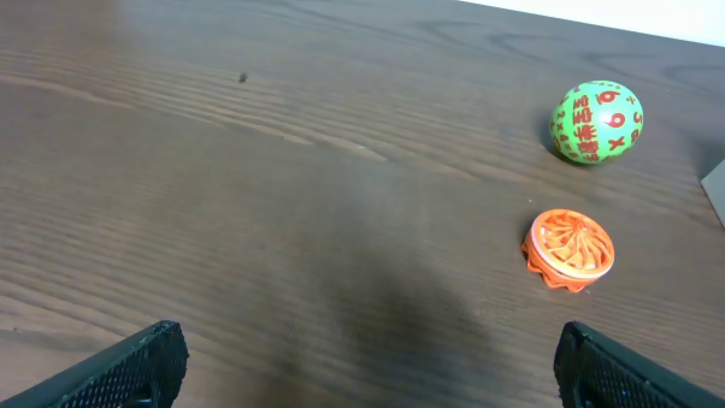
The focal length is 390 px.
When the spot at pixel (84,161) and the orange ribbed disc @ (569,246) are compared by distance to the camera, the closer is the orange ribbed disc @ (569,246).
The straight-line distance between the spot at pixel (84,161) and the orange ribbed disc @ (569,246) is 34.2 cm.
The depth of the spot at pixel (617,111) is 28.5 cm.
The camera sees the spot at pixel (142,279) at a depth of 23.0 cm.
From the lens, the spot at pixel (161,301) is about 22.3 cm away.
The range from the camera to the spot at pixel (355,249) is 25.7 cm.
